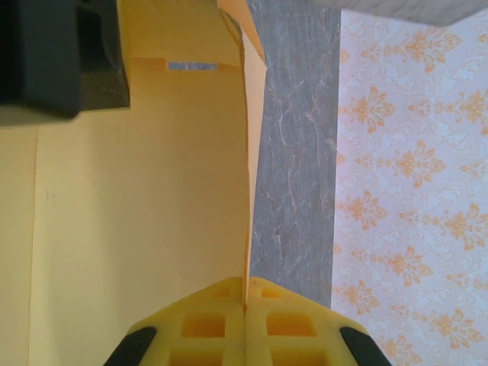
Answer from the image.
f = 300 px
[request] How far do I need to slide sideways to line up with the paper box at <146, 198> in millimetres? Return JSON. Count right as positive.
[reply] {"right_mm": -51}
